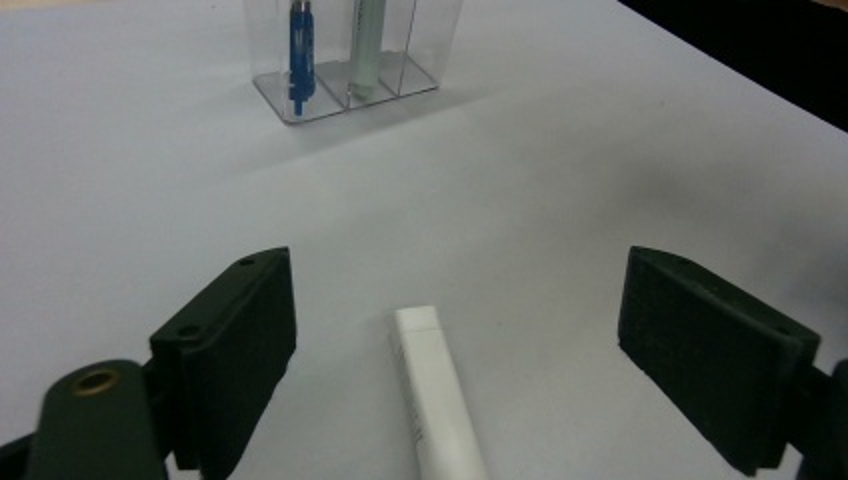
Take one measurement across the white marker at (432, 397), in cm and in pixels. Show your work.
True size: about 2.1 cm
Edge pixels: (409, 404), (460, 389)
Size in the image = sqrt((460 - 409)^2 + (404 - 389)^2) = 53 px
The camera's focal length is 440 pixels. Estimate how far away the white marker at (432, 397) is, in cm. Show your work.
Distance = focal length * true size / size in the image = 440 * 2.1 / 53 = 17.4 cm
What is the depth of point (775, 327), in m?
0.065
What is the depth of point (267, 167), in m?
0.250
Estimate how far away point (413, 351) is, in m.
0.176
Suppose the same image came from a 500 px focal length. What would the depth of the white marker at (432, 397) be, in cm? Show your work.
Distance = focal length * true size / size in the image = 500 * 2.1 / 53 = 19.8 cm
